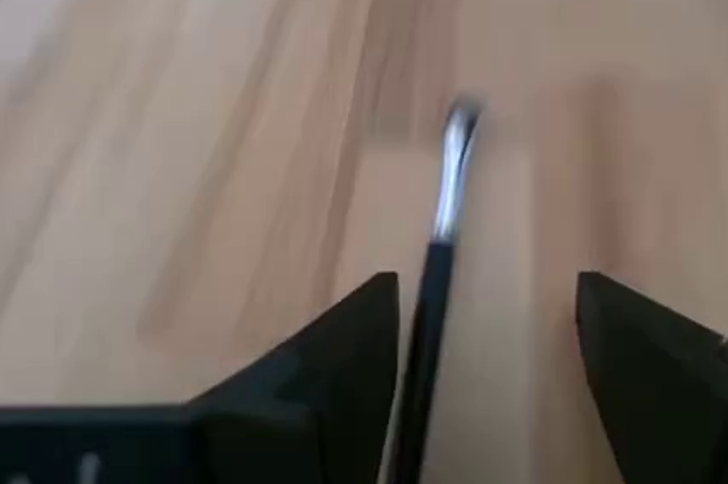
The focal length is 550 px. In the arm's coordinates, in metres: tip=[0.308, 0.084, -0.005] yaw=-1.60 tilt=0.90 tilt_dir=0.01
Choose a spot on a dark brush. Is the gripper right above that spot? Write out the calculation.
Dark brush: pixel (433, 302)
Going straight down, the gripper lands at: (490, 314)
Gap right in the image ≈ -0.011 m
Gap up in the image ≈ 0.003 m
Image right, in the arm's axes = (cos(yaw), sin(yaw)) = (cos(-1.60), sin(-1.60)) = (-0.029, -1.000)
Image up, in the arm's axes = (-sin(yaw), cos(yaw)) = (1.000, -0.029)
Move = gap right × image right + gap up × image up = -0.011 × (-0.029, -1.000) + 0.003 × (1.000, -0.029) = (0.003, 0.011) m
Target = tip + move = (0.308, 0.084) + (0.003, 0.011) = (0.311, 0.095) m
Distance to move = √(0.003² + 0.011²) = 0.011 m
Lined up (within 0.02 m)? 0.011 < 0.02, so yes
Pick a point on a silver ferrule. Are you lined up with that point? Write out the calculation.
Silver ferrule: pixel (452, 190)
Going straight down, the gripper lands at: (490, 314)
Gap right in the image ≈ -0.007 m
Gap up in the image ≈ 0.031 m
Image right, in the arm's axes = (cos(yaw), sin(yaw)) = (cos(-1.60), sin(-1.60)) = (-0.029, -1.000)
Image up, in the arm's axes = (-sin(yaw), cos(yaw)) = (1.000, -0.029)
Move = gap right × image right + gap up × image up = -0.007 × (-0.029, -1.000) + 0.031 × (1.000, -0.029) = (0.031, 0.006) m
Target = tip + move = (0.308, 0.084) + (0.031, 0.006) = (0.339, 0.090) m
Distance to move = √(0.031² + 0.006²) = 0.032 m
Lined up (within 0.02 m)? 0.032 ≥ 0.02, so no
